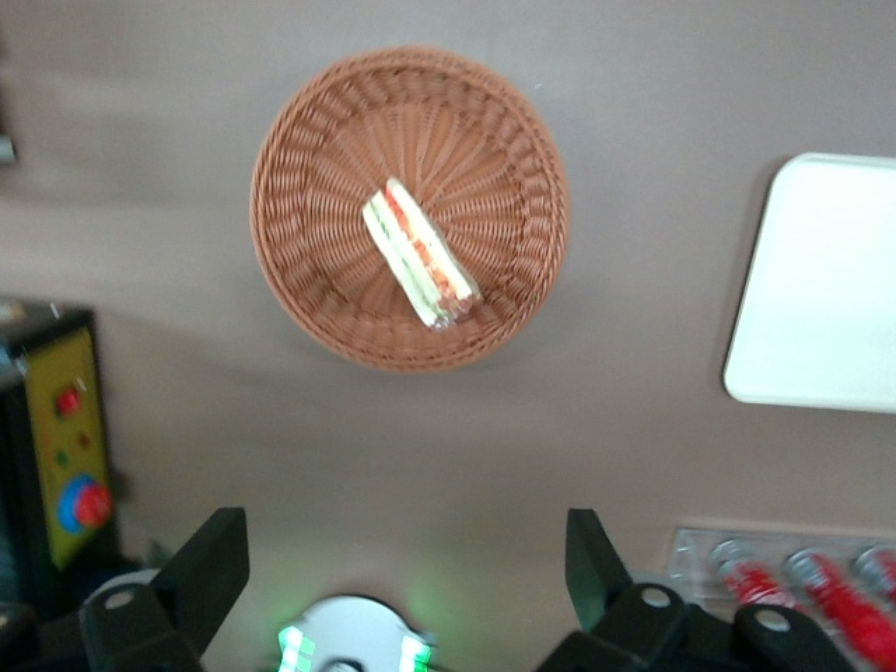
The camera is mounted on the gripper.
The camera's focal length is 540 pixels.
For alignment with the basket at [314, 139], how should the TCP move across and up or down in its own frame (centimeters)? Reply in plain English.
The sideways and vertical offset from the gripper's axis to the basket at [314, 139] is 11 cm left and 18 cm up.
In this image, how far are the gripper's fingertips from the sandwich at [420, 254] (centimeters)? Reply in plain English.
Distance from the claw tips to the sandwich at [420, 254] is estimated at 33 cm.
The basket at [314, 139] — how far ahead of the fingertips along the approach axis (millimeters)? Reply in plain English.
In the pointing direction, the distance still to close between the jaws and the basket at [314, 139] is 375 mm.
